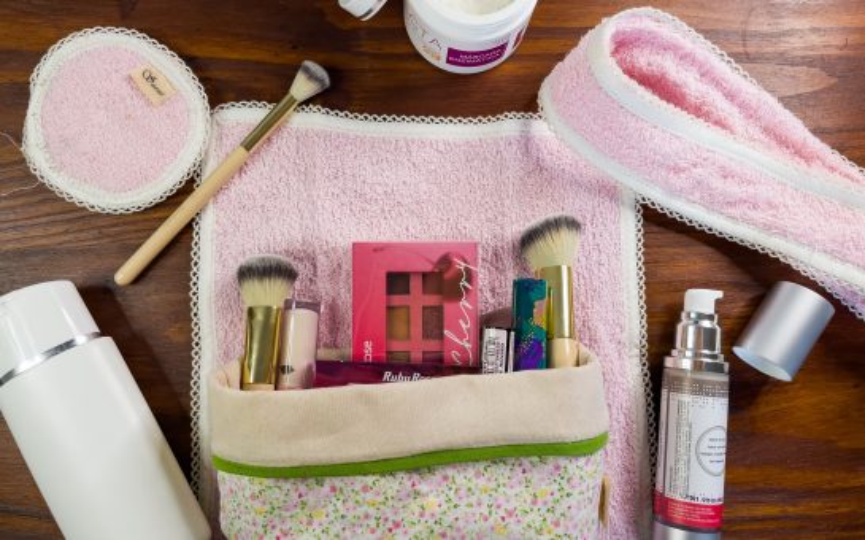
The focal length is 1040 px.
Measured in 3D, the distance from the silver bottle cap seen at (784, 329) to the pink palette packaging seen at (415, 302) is 8 inches.
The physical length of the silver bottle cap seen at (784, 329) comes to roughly 2 inches.
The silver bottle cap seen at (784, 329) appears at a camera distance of 22 inches.
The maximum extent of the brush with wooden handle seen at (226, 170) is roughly 6 inches.
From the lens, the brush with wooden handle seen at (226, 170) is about 22 inches away.
